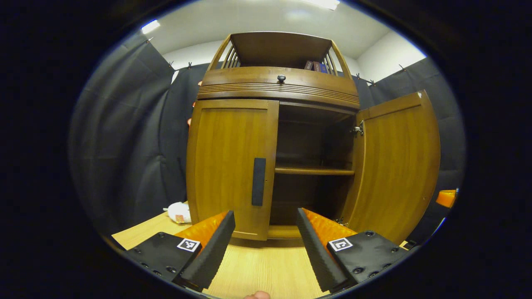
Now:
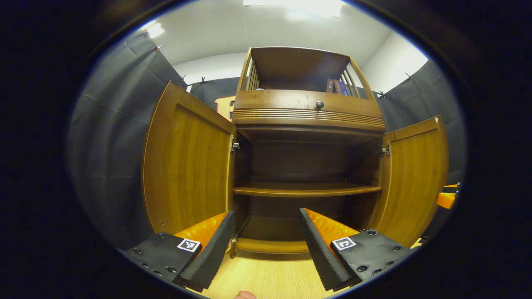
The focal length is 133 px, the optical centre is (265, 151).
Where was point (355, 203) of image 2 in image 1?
[330, 188]
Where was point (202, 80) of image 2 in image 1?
[188, 65]
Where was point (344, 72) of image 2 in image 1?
[326, 56]
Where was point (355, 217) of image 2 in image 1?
[330, 206]
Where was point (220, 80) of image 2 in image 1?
[205, 64]
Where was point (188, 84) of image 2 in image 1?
[176, 70]
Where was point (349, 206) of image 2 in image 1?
[325, 192]
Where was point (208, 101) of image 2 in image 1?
[192, 84]
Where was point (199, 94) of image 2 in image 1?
[185, 77]
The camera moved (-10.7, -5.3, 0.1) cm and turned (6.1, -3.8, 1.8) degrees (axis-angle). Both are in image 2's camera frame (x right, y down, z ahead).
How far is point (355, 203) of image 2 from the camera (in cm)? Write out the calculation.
Match in image 1: (330, 188)
Lens distortion: too large to triangulate
Estimated depth: about 52.9 cm
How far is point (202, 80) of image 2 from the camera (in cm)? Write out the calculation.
Match in image 1: (188, 65)
Lens distortion: too large to triangulate
Estimated depth: about 107.6 cm
